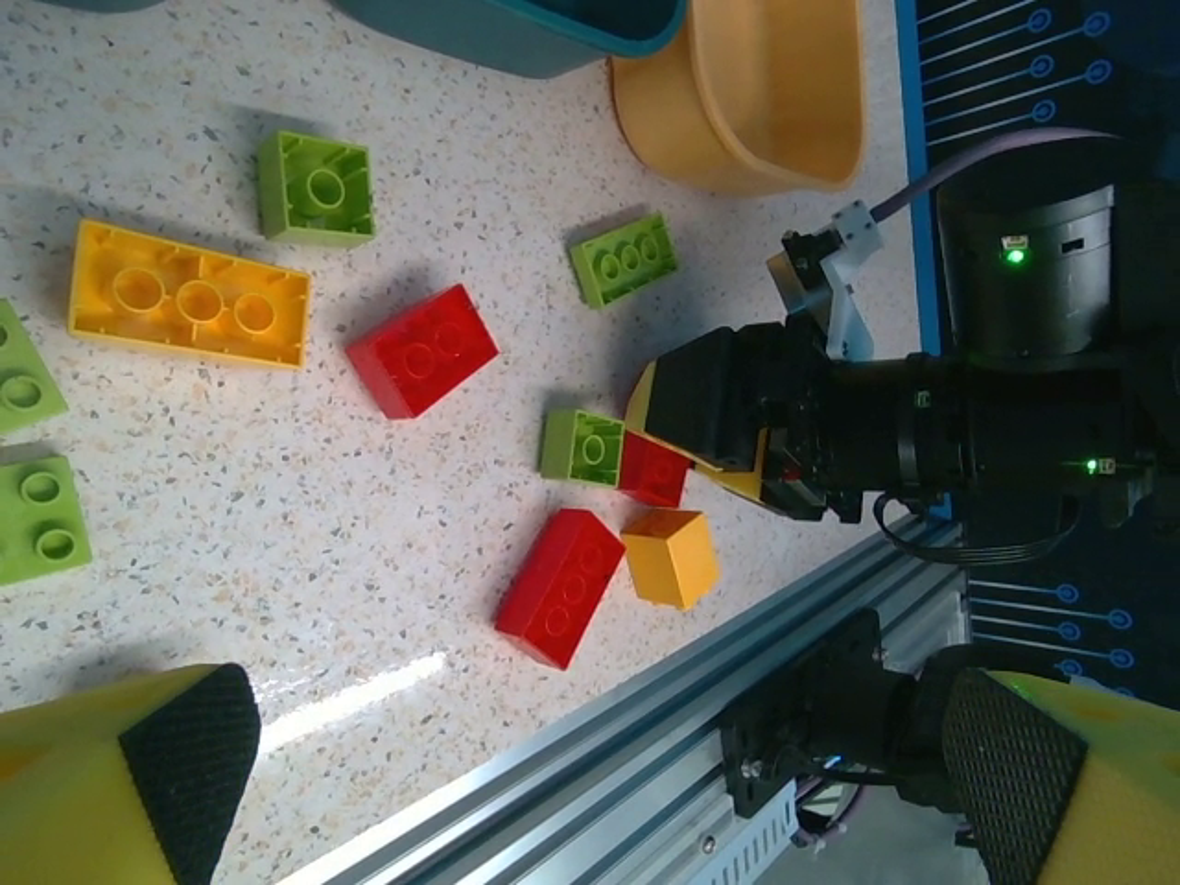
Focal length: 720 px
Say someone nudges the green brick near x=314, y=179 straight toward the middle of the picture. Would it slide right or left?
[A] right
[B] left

A

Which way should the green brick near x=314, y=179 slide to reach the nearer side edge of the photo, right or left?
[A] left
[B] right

A

